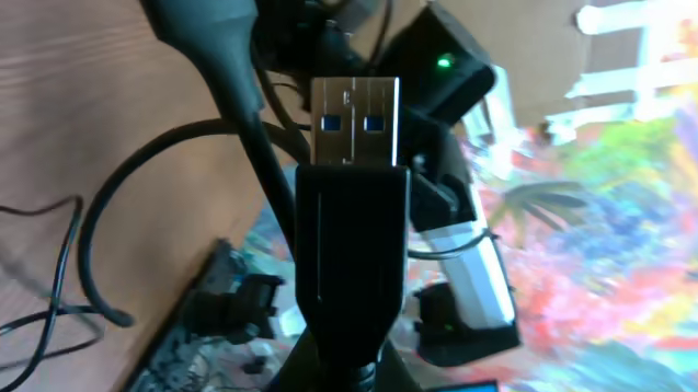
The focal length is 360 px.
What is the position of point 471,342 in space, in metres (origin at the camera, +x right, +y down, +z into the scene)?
(0.145, 0.173, 0.418)

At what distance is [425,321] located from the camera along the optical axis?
45.5 cm

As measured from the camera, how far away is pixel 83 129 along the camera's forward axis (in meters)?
0.434

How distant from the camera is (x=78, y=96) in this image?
43.4 cm

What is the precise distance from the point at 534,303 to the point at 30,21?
1454 mm

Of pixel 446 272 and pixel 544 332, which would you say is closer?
pixel 446 272

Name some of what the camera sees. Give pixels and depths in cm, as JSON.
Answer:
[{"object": "USB plug", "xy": [355, 117], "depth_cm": 7.3}]

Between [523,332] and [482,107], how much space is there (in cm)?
95.2

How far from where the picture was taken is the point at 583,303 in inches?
47.99

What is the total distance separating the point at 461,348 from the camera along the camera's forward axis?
1.390 ft

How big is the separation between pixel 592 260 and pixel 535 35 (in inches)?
29.31

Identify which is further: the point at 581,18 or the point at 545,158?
the point at 545,158

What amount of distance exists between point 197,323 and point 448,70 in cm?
46.6

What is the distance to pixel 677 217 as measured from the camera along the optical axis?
0.970 meters

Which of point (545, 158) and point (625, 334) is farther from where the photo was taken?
point (625, 334)

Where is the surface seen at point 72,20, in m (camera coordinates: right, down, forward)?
(-0.344, -0.219, 0.441)

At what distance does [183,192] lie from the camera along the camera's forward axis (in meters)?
0.586

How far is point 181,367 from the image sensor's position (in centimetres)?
49.4
